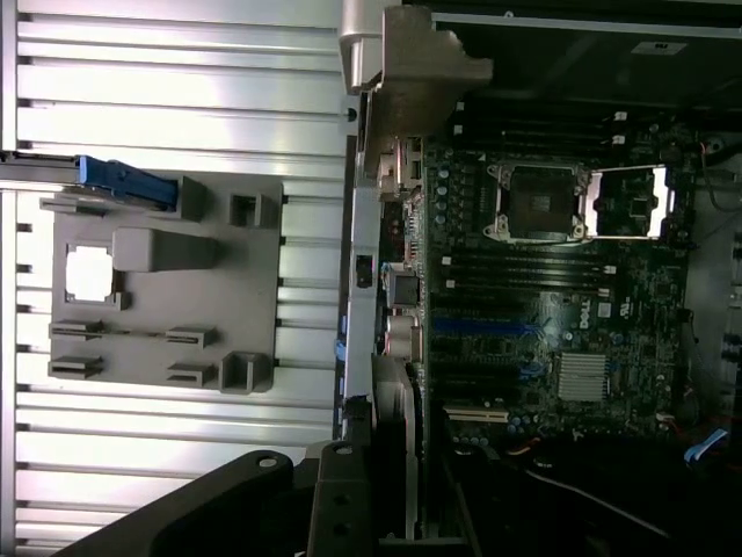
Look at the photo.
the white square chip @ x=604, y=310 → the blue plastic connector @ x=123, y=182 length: 16.4 inches
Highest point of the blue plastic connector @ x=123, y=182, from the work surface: 6.5 inches
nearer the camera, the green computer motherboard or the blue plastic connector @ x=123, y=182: The blue plastic connector
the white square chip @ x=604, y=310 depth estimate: 16.7 inches
